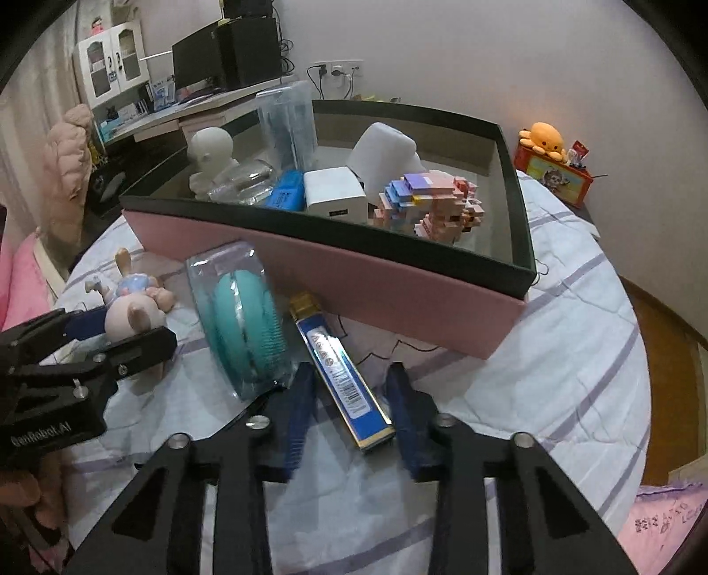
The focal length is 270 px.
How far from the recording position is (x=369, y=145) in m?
0.17

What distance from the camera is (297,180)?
194mm

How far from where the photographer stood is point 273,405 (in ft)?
0.29

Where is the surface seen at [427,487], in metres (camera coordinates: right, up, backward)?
(0.031, -0.073, -0.087)

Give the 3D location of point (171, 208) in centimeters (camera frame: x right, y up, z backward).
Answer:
(-10.6, 5.7, -13.1)

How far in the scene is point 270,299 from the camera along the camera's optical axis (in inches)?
4.12

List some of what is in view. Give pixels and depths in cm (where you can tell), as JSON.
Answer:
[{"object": "brick model", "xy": [429, 202], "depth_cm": 12.1}, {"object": "clear case", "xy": [242, 319]}, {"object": "white box", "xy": [333, 194], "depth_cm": 16.5}]

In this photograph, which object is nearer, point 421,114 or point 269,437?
point 269,437

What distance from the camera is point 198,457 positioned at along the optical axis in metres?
0.06

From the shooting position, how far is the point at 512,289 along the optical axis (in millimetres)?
86

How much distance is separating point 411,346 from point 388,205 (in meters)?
0.07

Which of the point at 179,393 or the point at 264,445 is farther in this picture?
the point at 179,393

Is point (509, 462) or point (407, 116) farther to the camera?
point (407, 116)

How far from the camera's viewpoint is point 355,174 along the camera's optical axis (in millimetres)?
182

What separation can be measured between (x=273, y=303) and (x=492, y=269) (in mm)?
83

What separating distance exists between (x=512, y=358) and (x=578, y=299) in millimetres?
81

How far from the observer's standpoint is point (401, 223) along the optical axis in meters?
0.13

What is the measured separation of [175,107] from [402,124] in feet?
5.07
